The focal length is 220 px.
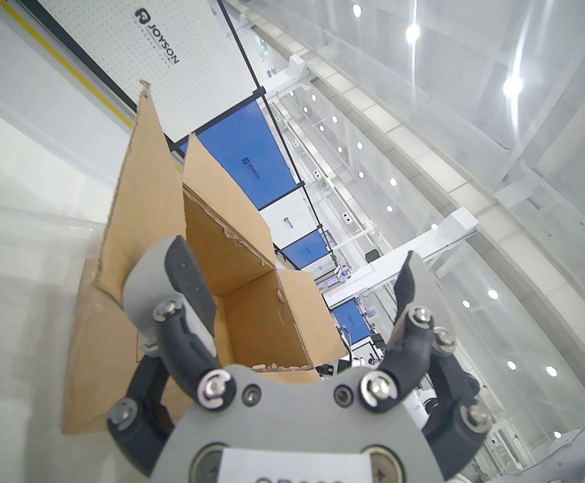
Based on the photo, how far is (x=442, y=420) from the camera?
6.4 centimetres

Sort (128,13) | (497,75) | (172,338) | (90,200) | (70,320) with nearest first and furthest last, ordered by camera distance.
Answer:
(172,338) < (70,320) < (90,200) < (128,13) < (497,75)

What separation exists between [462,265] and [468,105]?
4.33 meters

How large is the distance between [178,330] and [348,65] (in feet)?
31.80

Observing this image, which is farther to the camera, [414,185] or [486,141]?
[414,185]

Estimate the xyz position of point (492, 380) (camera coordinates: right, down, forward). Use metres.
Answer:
(5.934, 4.246, 6.121)

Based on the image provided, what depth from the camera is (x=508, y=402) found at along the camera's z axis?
581.6 cm

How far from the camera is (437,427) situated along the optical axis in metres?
0.06

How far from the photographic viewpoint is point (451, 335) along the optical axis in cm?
7.6

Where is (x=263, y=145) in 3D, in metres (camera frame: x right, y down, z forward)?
(-0.406, -1.132, 2.539)

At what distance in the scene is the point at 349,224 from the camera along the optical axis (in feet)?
27.50

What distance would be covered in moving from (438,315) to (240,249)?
37.4 centimetres

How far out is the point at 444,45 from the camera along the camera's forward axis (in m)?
4.37

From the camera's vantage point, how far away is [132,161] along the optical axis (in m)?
0.11

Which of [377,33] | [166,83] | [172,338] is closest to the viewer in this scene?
[172,338]

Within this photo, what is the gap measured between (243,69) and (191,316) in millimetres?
2416

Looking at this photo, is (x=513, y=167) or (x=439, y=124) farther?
(x=439, y=124)

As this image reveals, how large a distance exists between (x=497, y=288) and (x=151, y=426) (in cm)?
783.9

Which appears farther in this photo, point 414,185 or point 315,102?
point 315,102

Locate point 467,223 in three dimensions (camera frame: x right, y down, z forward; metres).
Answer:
(4.095, -0.430, 5.149)

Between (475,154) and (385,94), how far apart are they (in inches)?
129.30

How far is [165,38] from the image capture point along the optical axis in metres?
1.52

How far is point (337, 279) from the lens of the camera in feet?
21.38
